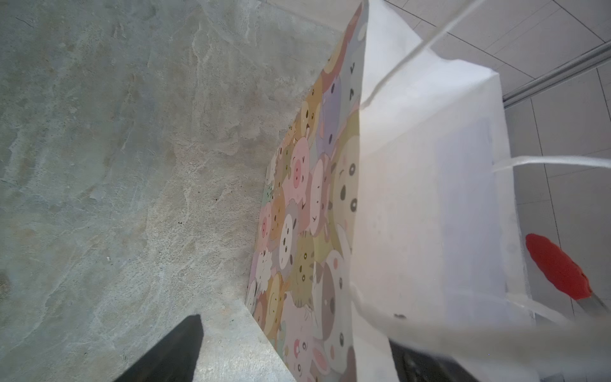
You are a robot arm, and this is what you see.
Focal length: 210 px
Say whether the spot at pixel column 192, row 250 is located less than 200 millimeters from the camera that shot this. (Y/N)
N

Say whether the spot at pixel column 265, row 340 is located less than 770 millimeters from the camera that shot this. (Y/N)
Y

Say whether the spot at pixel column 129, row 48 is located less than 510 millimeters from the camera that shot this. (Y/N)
Y

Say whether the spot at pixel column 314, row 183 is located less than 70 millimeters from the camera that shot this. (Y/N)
N

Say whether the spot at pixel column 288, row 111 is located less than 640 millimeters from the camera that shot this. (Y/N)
Y

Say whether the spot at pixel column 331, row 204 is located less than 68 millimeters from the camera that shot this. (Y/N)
N

